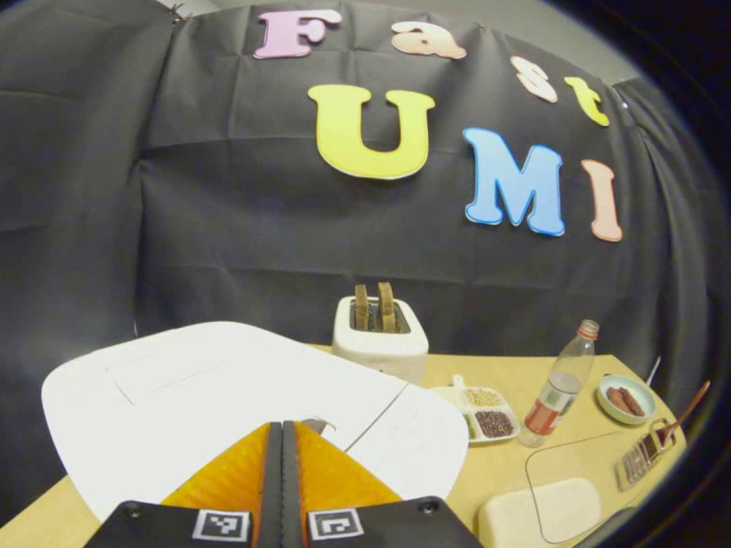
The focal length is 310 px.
Input: Judging by depth only, is the spot at pixel (x=228, y=488) nearer to the viewer than the spot at pixel (x=70, y=205)?
Output: Yep
Input: how much farther is the spot at pixel (x=45, y=203) compared to the spot at pixel (x=290, y=453)
Answer in centimetres.
Output: 28.4 cm more distance.
Input: Which is more close to camera, the spot at pixel (x=235, y=361) or the spot at pixel (x=62, y=182)?
Output: It's the spot at pixel (x=235, y=361).
Input: Guess how far the spot at pixel (x=276, y=307) is from the lens. Answer in centimetres.
Output: Maybe 77.7 cm.
